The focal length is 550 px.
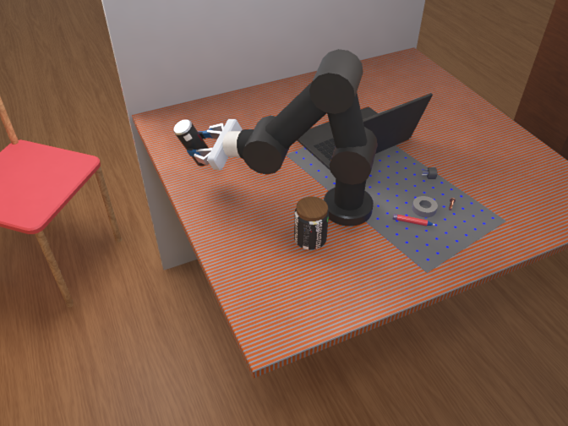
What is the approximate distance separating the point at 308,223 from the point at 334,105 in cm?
28.6

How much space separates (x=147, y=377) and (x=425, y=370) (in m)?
1.02

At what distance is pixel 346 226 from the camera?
1.43 m

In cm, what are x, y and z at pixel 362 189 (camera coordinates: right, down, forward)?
(19.9, -5.9, 139.2)

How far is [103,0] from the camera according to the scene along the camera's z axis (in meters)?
1.54

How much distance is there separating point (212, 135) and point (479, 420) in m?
1.32

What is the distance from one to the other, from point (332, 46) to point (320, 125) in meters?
0.41

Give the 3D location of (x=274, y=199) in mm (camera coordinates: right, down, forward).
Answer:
(-27, -39, 1511)

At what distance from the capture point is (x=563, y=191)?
5.049 ft

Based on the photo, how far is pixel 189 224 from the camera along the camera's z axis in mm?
1437

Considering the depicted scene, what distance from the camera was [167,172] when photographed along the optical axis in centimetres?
159.0

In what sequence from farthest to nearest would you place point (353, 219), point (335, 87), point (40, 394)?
point (40, 394)
point (353, 219)
point (335, 87)

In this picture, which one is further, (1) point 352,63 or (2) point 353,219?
(2) point 353,219

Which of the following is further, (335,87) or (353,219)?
(353,219)

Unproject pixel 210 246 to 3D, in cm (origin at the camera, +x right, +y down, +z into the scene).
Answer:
(-18.7, 8.4, 138.1)

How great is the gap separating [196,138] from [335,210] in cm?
41.1

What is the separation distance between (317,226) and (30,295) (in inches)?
59.07

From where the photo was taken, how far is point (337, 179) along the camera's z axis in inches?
52.94

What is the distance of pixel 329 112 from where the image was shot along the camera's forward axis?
122.1 centimetres

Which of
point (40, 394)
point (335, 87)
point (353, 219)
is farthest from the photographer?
point (40, 394)

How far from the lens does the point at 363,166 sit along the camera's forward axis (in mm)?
1296

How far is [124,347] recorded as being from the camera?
81.56 inches

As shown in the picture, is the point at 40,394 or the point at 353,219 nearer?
the point at 353,219
